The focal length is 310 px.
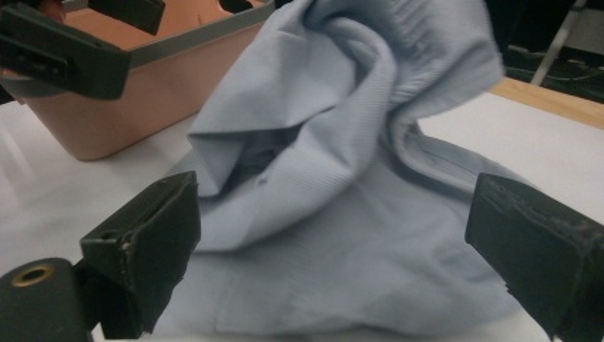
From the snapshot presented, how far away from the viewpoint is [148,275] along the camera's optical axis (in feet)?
0.217

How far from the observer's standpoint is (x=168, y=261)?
74 millimetres

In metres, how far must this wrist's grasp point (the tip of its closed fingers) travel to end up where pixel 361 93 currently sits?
0.067

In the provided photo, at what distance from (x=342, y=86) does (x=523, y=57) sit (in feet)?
5.727

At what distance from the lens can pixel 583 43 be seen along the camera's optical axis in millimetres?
1263

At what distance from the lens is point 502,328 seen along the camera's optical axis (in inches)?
6.90

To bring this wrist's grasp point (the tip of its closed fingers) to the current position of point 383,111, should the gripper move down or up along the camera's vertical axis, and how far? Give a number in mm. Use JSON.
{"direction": "up", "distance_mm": 36}

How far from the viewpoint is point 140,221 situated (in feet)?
0.215

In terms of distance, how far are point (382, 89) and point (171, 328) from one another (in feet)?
0.585

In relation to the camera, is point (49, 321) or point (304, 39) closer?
point (49, 321)

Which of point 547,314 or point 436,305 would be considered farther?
point 436,305

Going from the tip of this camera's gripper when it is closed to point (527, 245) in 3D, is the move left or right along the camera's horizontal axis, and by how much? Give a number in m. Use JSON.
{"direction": "right", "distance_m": 0.042}

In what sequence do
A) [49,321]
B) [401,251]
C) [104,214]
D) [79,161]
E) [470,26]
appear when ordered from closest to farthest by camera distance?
[49,321] → [470,26] → [401,251] → [104,214] → [79,161]

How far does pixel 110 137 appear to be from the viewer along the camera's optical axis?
0.916 ft

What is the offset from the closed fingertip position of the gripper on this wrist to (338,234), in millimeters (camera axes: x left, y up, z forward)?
(-13, -31, 71)

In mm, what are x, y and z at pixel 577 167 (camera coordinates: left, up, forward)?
(-238, 3, 265)

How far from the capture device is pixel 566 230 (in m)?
0.062

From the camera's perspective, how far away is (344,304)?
0.164 m

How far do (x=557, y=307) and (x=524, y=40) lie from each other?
1793mm

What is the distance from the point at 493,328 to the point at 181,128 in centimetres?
30.6

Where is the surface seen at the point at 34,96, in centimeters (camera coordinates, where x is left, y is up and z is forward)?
(19.6, 5.5, 22.6)

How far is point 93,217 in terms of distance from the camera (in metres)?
0.240

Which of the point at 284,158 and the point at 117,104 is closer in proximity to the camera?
the point at 284,158

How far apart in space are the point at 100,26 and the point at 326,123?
376 mm

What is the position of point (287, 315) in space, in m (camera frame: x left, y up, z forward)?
(0.008, -0.078, 0.167)

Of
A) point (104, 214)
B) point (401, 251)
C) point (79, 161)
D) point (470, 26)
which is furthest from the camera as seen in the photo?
point (79, 161)
